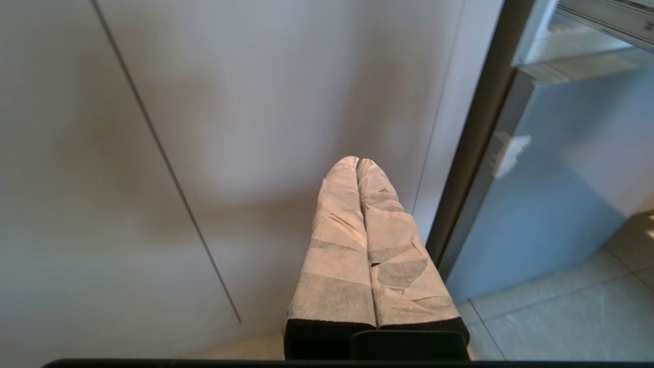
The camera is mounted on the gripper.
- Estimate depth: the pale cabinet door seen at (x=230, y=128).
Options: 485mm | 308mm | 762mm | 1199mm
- 485mm
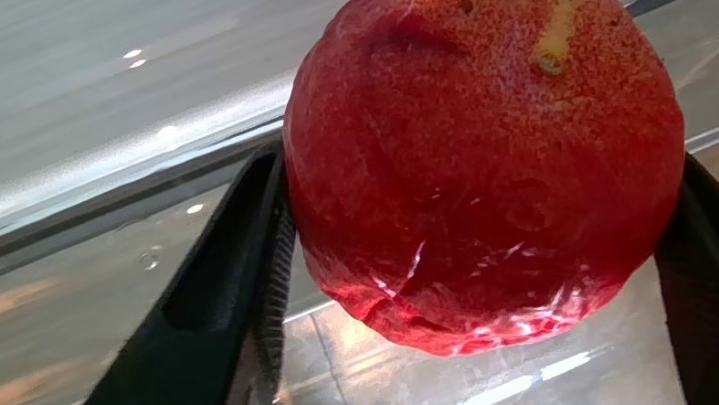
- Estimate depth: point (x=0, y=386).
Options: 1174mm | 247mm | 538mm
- 247mm
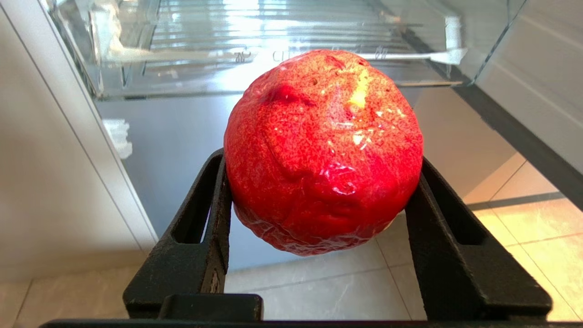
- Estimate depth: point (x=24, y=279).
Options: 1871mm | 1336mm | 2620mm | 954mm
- 954mm
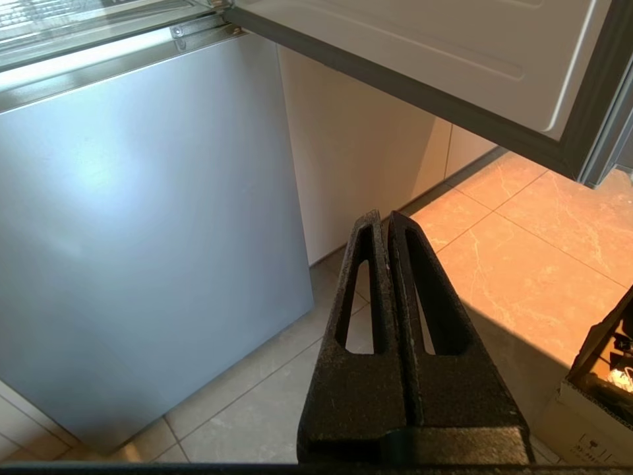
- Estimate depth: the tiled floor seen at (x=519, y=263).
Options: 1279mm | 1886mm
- 1279mm
